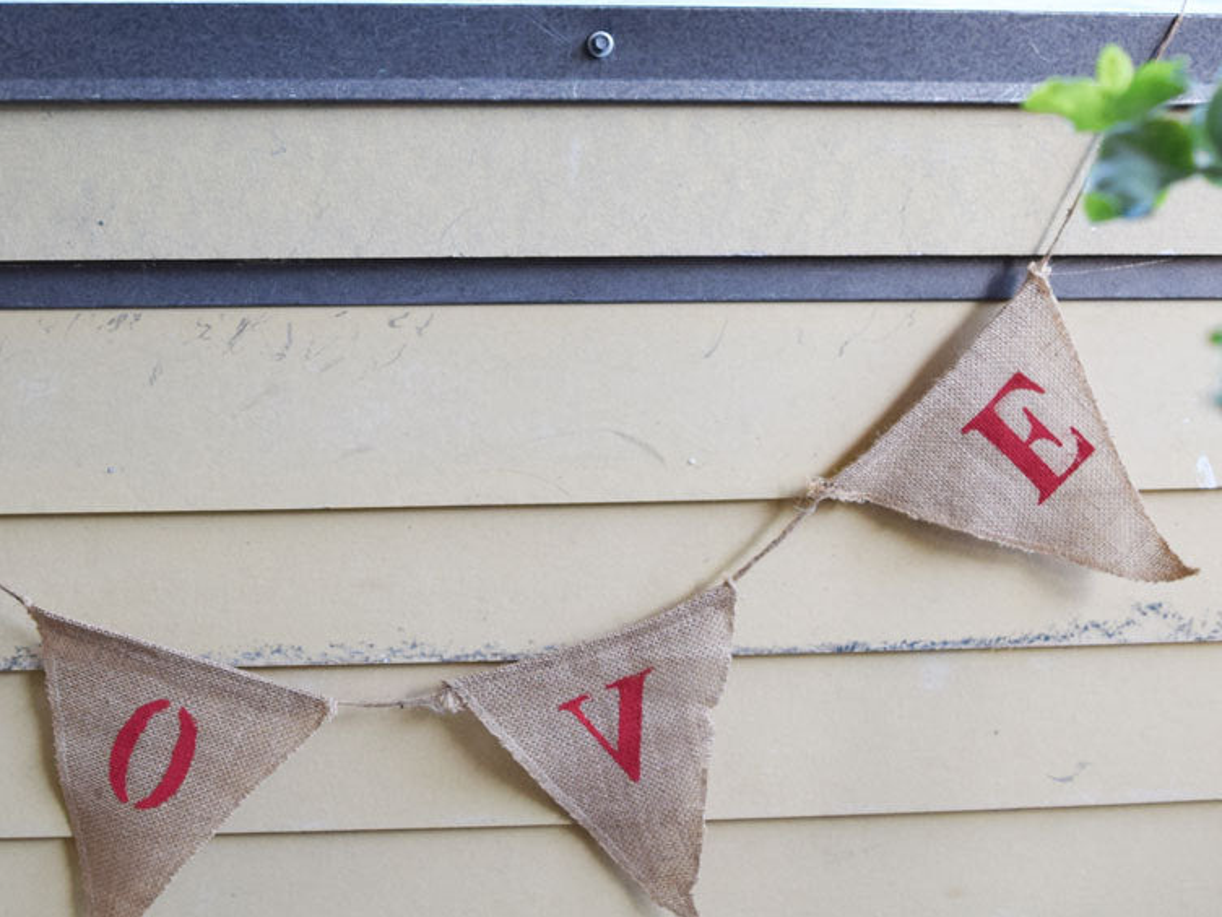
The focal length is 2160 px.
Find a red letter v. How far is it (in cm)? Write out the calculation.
Location: (624, 722)
Opposite edges: (615, 682), (637, 784)
Size in pixels = √((637 - 615)² + (784 - 682)²) = 104 px
True size ≈ 6.1 cm
Depth = focal length × true size / size in pixels = 2160 × 6.1 / 104 = 126.7 cm
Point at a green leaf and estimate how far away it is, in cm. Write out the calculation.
Location: (1112, 91)
Opposite edges: (1024, 106), (1187, 77)
Size in pixels = √((1187 - 1024)² + (106 - 77)²) = 166 px
True size ≈ 6.5 cm
Depth = focal length × true size / size in pixels = 2160 × 6.5 / 166 = 84.6 cm
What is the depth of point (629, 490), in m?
1.247
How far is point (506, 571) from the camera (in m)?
1.252
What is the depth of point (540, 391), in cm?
123.3
